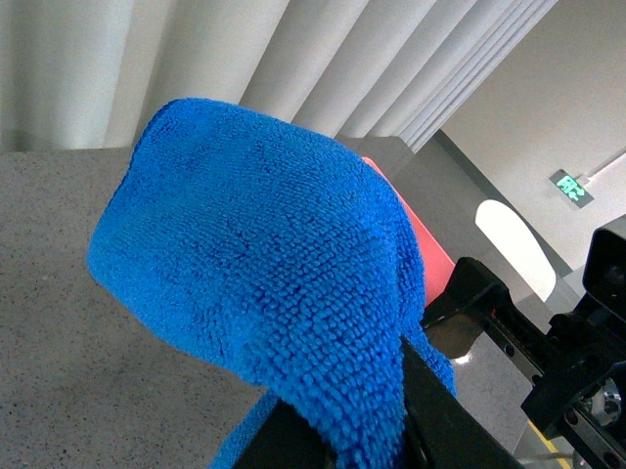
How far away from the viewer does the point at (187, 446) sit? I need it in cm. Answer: about 35.7cm
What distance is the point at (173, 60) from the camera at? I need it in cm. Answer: about 51.5cm
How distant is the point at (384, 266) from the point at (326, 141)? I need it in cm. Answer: about 5.8cm
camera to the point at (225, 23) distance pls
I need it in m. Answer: about 0.486m
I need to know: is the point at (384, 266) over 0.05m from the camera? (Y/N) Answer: Y
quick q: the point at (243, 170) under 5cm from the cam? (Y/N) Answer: N
